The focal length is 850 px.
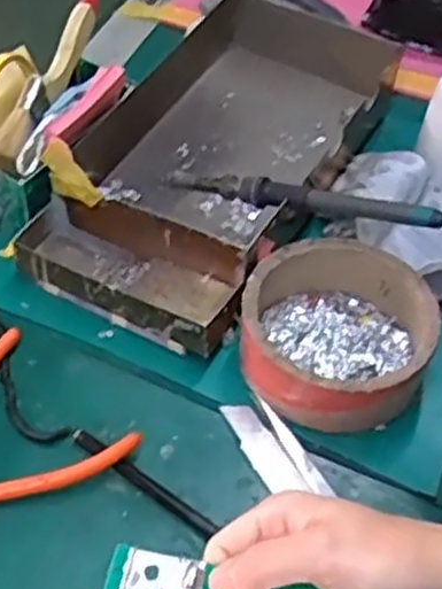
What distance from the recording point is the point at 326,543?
323 mm

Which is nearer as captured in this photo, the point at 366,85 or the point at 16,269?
the point at 16,269

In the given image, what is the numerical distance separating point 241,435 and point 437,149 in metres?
0.29

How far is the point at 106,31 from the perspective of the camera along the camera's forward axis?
78.7 centimetres

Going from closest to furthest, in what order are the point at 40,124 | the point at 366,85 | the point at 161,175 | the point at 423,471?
the point at 423,471
the point at 40,124
the point at 161,175
the point at 366,85

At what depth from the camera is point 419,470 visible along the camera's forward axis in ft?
1.73

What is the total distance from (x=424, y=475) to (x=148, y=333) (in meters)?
0.20

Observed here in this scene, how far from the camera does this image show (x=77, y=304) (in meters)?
0.60

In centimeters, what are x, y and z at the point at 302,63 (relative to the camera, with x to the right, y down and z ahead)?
(7.3, -20.8, 76.5)

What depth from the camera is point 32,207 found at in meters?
0.60

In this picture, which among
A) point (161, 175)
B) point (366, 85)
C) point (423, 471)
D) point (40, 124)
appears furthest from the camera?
point (366, 85)

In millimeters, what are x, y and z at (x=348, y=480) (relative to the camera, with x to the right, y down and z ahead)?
(77, 113, 527)

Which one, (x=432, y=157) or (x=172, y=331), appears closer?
(x=172, y=331)

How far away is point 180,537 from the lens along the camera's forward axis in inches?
19.80

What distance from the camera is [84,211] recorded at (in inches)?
23.68

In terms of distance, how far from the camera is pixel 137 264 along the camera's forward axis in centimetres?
60.3

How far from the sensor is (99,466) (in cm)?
51.6

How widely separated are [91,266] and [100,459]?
0.532ft

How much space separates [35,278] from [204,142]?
19.2 cm

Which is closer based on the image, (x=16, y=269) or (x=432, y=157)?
(x=16, y=269)

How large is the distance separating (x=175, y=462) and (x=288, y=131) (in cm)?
31.0

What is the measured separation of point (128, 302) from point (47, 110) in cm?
15.5

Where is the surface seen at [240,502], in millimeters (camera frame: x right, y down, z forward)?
(11, 124, 514)
